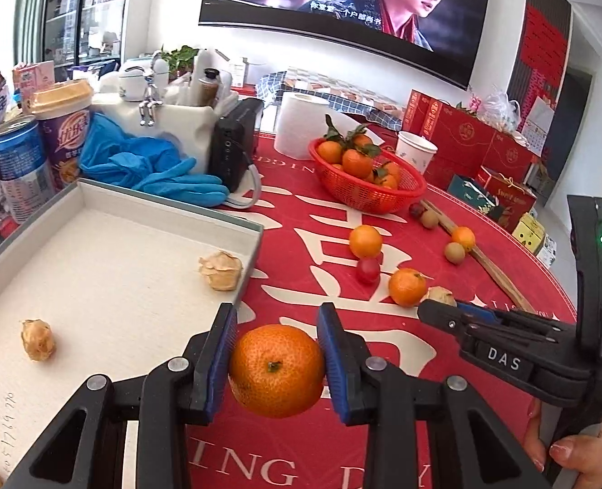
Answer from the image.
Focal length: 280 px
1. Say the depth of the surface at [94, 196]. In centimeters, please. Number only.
22.3
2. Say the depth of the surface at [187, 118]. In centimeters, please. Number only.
25.4
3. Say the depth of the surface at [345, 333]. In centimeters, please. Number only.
9.8
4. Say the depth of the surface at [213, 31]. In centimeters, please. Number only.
138.5
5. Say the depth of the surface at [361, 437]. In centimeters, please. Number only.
14.3
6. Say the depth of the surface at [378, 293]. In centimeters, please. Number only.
24.6
